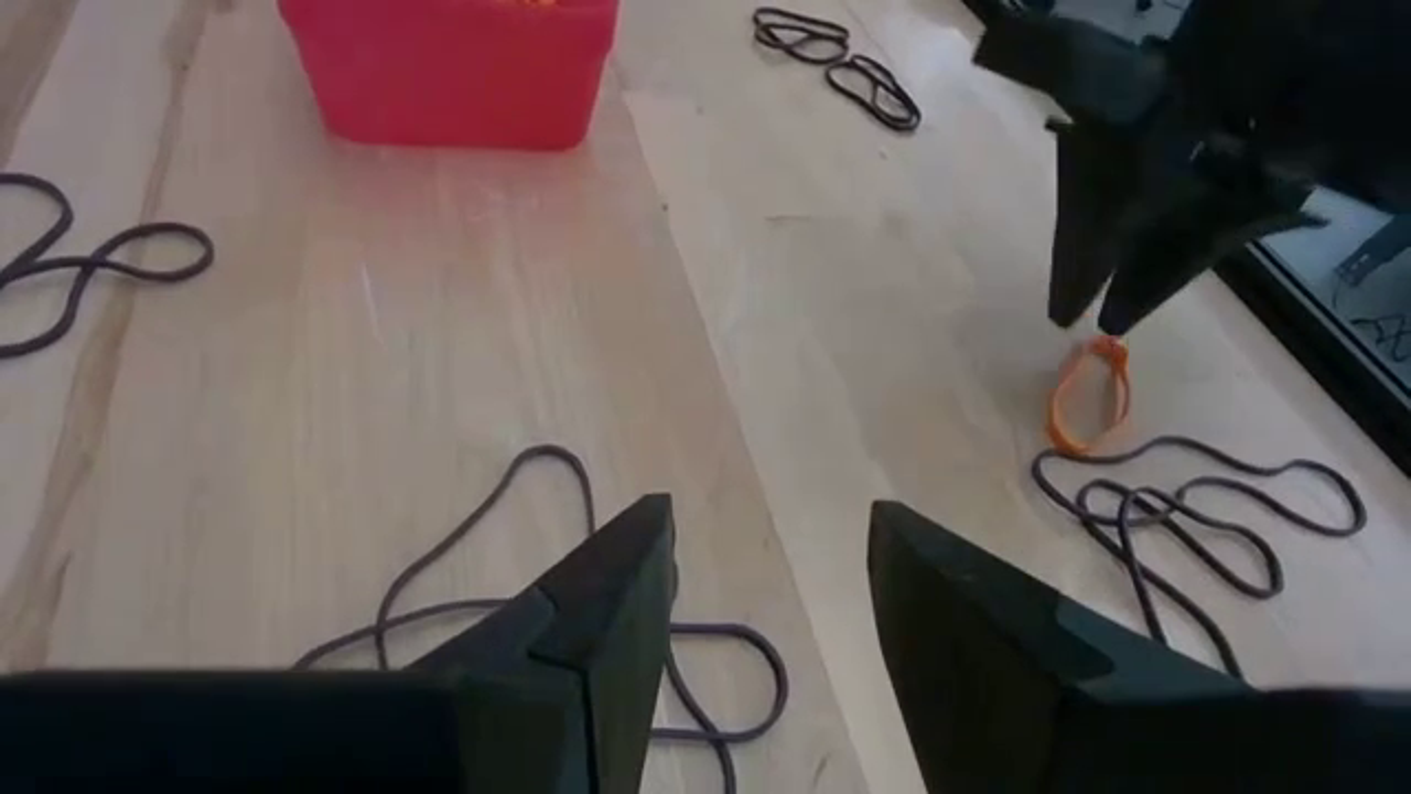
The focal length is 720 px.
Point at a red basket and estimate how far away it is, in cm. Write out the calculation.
Location: (437, 73)
Endpoints: (309, 74), (600, 74)
Span in pixels = 600 − 309 = 291 px
Physical span ≈ 11.1 cm
Distance = focal length × physical span ÷ span in pixels = 720 × 11.1 ÷ 291 = 27.5 cm
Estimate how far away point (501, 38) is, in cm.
27.3
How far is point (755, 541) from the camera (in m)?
0.22
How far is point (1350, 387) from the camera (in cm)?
33.4
